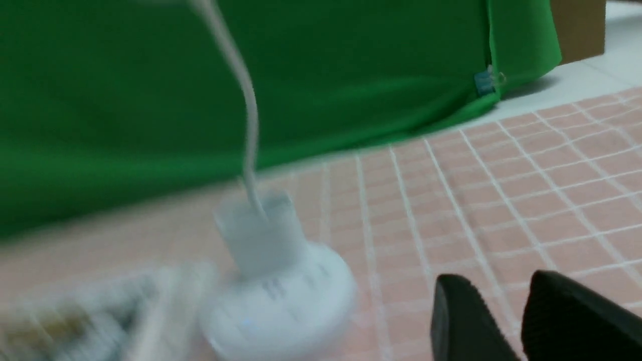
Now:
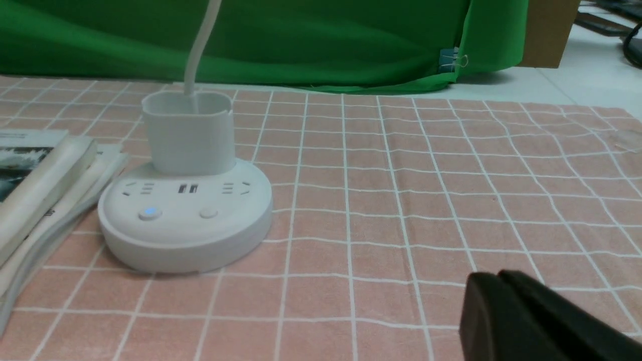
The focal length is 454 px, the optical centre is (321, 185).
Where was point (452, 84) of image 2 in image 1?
[497, 103]
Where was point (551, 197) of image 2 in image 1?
[634, 196]
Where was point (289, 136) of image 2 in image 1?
[350, 204]
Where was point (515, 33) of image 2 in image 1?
[544, 37]
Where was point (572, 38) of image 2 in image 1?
[609, 18]
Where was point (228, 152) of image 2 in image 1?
[300, 243]
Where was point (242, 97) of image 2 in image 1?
[298, 181]
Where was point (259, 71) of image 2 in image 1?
[308, 148]
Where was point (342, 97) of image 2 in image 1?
[391, 150]
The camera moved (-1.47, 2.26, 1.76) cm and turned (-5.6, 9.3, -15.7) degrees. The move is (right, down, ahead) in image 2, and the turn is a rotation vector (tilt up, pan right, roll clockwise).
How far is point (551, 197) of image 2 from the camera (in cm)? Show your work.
Match in image 1: (634, 196)
Lens distortion: small
Without the rotation = (634, 196) rotated by (5.6, -9.3, 15.7) degrees = (528, 220)
Disparity in x = 528 - 551 = -23 px
Pixels from centre = 528 - 321 = 207 px
Depth = (focal length · move right - pixels from centre · move ahead) / disparity = (454 · (-1.47) - 207 · 1.76) / (-23) = (-667.38 - 364.32) / (-23) = -1031.7 / (-23) = 44.9 cm
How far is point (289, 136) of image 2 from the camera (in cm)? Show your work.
Match in image 1: (350, 204)
Lens distortion: small
Without the rotation = (350, 204) rotated by (5.6, -9.3, 15.7) degrees = (277, 157)
Disparity in y = 157 - 136 = 21 px
Pixels from centre = 157 - 185 = -28 px
Depth = (focal length · move down - pixels from centre · move ahead) / disparity = (454 · 2.26 - (-28) · 1.76) / 21 = (1026.04 - (-49.28)) / 21 = 1075.32 / 21 = 51.2 cm
